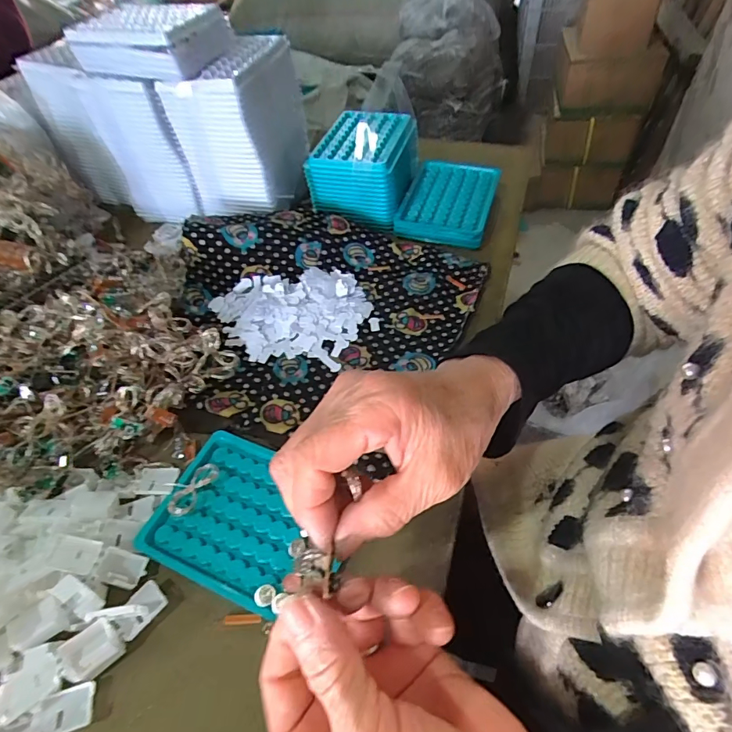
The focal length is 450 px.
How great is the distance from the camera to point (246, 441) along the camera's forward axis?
33.9 cm

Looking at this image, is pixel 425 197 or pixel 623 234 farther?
pixel 425 197

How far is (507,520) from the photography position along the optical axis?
1.207ft

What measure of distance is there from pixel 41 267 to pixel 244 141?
0.23 metres

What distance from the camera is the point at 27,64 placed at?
461 mm

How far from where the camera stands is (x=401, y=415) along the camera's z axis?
7.42 inches

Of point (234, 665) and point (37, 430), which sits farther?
point (37, 430)

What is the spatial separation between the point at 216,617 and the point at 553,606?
20.3 cm

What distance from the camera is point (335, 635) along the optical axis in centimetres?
16.8

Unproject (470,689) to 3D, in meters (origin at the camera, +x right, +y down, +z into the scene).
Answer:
(0.042, 0.131, 0.182)

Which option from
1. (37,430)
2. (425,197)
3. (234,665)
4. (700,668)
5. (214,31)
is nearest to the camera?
(700,668)

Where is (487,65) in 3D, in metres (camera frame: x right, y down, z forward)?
(0.451, -1.116, 1.664)

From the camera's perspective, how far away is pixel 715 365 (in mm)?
191

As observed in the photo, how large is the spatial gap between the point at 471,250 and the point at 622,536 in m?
0.34

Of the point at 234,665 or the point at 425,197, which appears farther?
the point at 425,197

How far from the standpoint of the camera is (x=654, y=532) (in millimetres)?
202

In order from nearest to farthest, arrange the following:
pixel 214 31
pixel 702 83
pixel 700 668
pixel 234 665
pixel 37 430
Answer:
pixel 700 668
pixel 234 665
pixel 37 430
pixel 214 31
pixel 702 83

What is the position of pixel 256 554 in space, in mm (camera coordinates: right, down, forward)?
(-70, 121, 287)

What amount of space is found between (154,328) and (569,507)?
1.153ft

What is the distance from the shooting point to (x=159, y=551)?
0.29 meters

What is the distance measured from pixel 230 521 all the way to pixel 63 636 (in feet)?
0.35

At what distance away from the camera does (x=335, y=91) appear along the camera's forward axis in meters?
1.59

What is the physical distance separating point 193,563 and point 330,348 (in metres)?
0.20
